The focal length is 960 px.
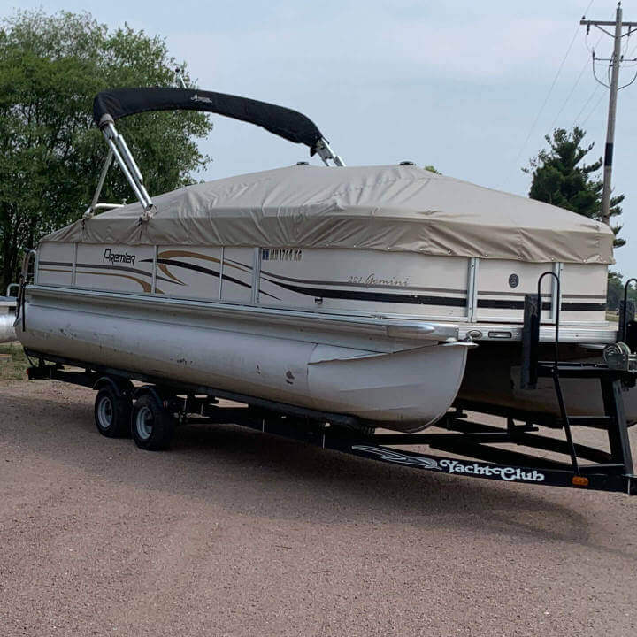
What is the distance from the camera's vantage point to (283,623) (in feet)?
17.8

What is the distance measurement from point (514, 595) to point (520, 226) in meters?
3.37

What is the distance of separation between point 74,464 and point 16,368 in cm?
824

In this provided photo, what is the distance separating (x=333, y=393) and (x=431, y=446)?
1.36m

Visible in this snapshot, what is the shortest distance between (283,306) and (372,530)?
2.26 m

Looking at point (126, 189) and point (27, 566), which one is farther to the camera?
point (126, 189)

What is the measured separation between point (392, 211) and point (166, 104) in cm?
530

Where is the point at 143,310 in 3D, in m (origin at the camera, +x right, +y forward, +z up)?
(-1.92, 10.51, 0.08)

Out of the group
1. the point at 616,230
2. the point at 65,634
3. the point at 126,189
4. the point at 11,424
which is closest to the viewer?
the point at 65,634

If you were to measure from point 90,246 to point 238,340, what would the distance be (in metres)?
3.36

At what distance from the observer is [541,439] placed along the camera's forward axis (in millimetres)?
9227

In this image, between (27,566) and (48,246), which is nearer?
(27,566)

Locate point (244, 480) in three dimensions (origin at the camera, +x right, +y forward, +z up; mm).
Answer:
(-709, 9195, -1559)

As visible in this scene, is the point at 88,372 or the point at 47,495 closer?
the point at 47,495

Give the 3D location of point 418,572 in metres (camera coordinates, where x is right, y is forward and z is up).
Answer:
(0.67, 6.41, -1.70)

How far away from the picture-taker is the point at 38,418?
12.6m

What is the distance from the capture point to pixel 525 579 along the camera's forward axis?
636cm

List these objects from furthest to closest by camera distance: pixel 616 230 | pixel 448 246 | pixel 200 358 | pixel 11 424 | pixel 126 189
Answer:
pixel 616 230, pixel 126 189, pixel 11 424, pixel 200 358, pixel 448 246

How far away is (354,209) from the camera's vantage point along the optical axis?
321 inches

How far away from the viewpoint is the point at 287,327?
8.62 m

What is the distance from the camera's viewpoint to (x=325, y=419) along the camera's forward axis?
846cm

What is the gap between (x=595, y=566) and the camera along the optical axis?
6.78 meters

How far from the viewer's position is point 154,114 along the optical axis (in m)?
39.0
